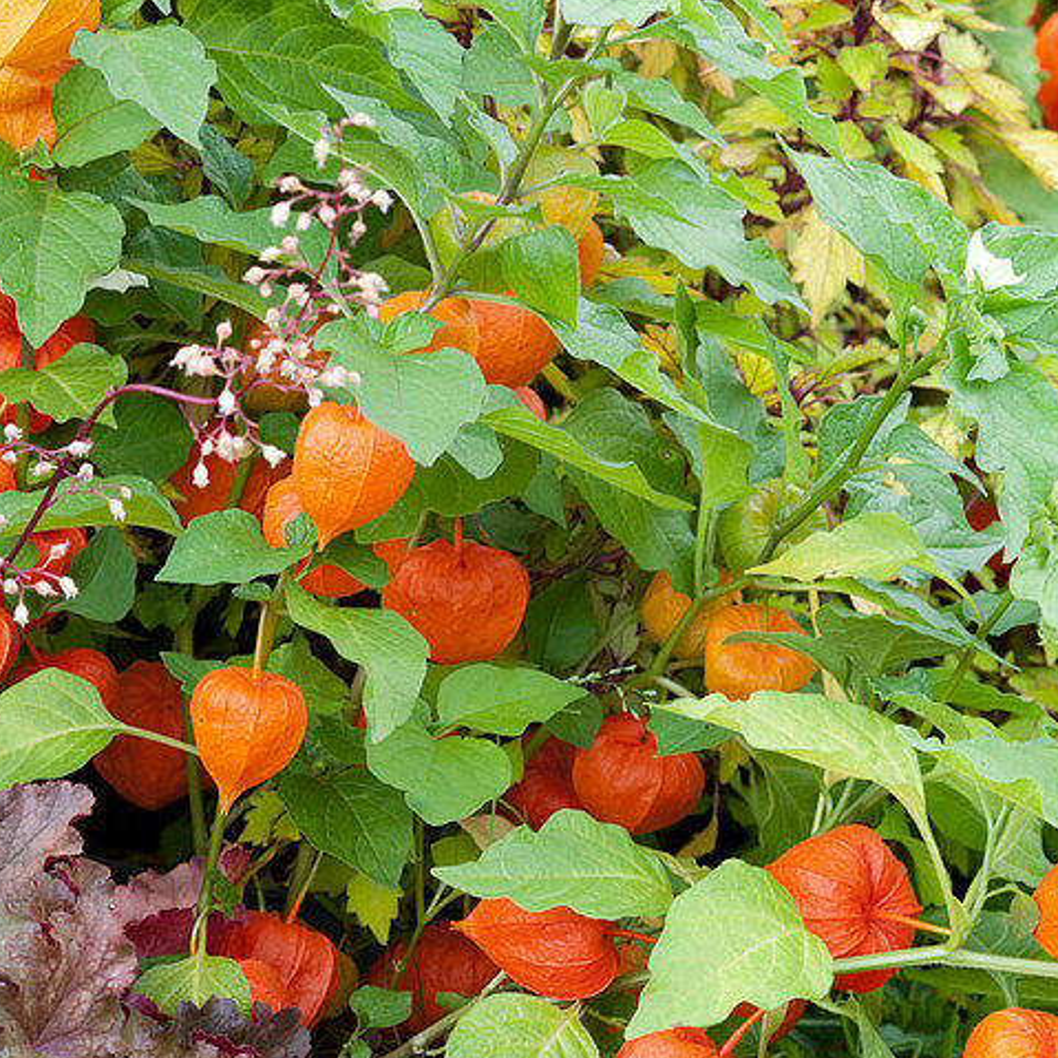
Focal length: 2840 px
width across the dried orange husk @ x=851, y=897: 5.3 centimetres
